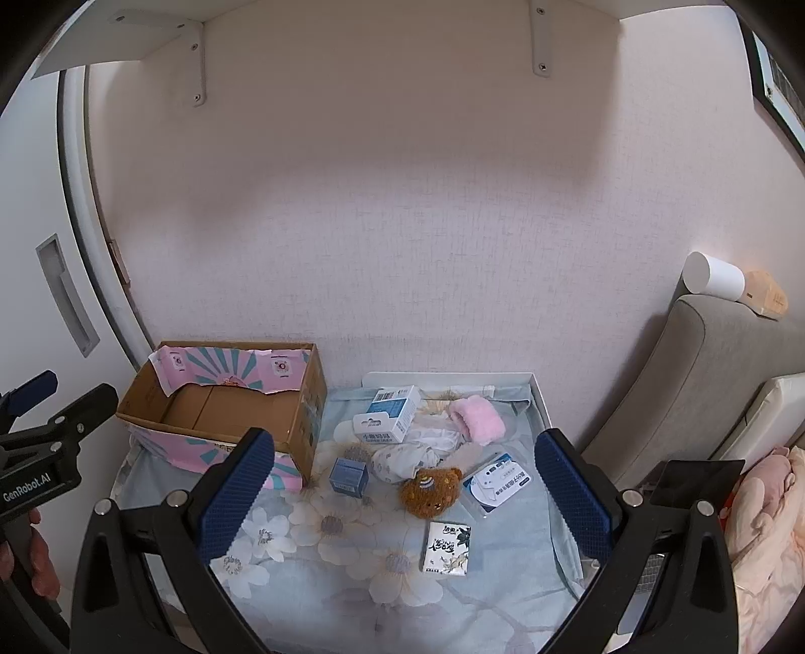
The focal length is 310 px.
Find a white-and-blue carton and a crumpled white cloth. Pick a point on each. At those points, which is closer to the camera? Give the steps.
White-and-blue carton: at (390, 413), depth ~ 40.3 cm
Crumpled white cloth: at (418, 453), depth ~ 34.7 cm
Comparison: 34.7 < 40.3
Closer to the camera: crumpled white cloth
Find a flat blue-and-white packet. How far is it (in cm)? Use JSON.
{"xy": [496, 481], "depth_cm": 33.9}
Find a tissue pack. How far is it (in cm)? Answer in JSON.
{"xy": [448, 549], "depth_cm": 29.0}
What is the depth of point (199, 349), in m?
0.446
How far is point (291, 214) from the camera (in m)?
0.327
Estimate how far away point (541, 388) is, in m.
0.445
